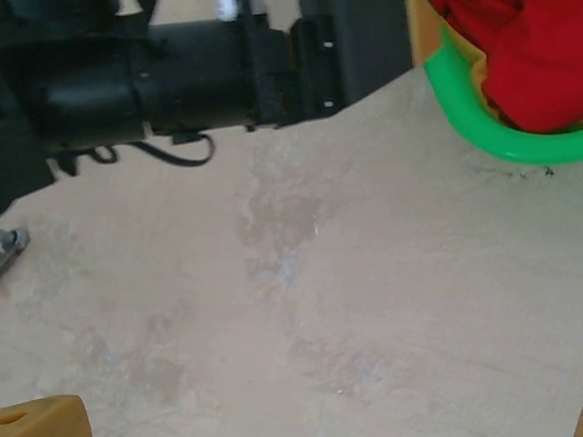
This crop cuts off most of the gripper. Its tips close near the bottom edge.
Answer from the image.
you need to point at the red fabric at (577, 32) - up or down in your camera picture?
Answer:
Up.
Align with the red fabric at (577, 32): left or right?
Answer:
Right.
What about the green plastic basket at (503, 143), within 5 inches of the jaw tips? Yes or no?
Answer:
No.
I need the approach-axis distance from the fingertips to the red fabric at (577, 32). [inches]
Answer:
8.1 inches.
